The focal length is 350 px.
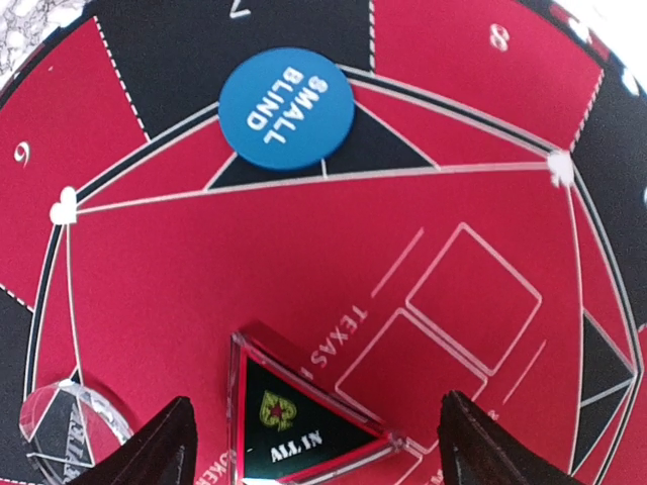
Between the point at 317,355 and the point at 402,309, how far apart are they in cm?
3.2

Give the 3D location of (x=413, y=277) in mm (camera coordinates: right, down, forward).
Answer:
(33, 13, 114)

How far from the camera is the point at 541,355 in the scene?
0.111 metres

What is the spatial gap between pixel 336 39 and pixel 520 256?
4.31 inches

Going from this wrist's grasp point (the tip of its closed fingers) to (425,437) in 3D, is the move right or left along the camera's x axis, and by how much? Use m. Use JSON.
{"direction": "right", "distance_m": 0.039}

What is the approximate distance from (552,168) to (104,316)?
0.607 ft

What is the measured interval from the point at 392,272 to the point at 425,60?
85 millimetres

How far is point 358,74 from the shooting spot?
0.398 feet

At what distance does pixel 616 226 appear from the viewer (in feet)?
0.383

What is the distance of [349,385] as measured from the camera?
0.361 feet

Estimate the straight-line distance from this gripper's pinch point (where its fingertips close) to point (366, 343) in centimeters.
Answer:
3.0

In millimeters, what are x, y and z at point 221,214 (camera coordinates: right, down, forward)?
(-32, -9, 116)

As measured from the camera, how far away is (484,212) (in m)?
0.116

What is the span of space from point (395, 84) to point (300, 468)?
14.3 centimetres

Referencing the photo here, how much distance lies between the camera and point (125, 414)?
10.8 centimetres

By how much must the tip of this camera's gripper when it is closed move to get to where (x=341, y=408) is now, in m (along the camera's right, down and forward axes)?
(0.007, 0.004, 0.012)

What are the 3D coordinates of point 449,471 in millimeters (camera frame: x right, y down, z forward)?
(39, 68, 81)

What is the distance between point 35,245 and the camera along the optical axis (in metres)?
0.114

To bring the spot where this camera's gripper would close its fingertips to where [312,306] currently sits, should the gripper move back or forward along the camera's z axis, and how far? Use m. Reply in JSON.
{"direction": "forward", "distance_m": 0.019}

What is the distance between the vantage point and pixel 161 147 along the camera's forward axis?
0.387 ft

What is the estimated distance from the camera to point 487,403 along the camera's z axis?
0.109 meters

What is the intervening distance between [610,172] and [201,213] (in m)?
0.177
